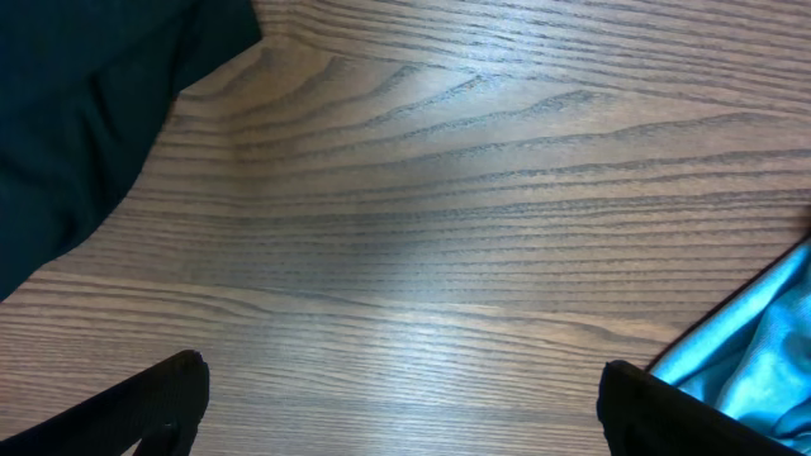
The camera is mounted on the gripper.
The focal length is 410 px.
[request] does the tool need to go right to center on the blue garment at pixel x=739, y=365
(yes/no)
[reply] Yes
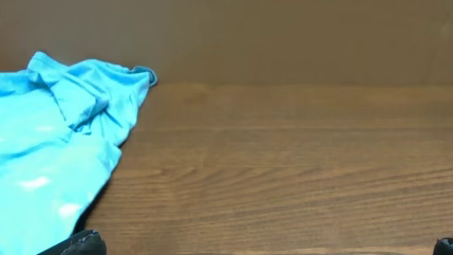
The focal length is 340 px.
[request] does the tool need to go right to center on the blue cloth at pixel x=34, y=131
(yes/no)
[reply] No
